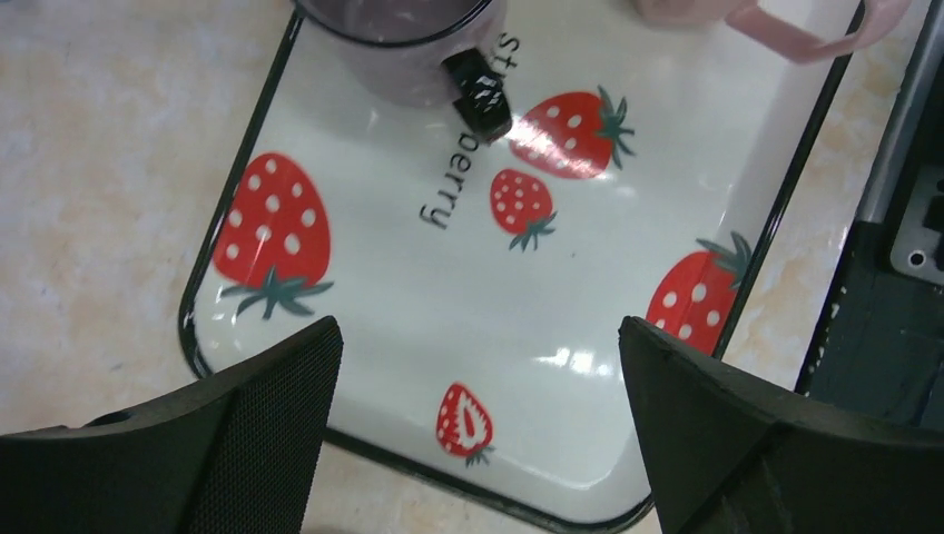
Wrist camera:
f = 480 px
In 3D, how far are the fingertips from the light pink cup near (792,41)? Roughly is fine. Roughly 179 mm.
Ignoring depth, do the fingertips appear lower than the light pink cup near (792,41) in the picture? Yes.
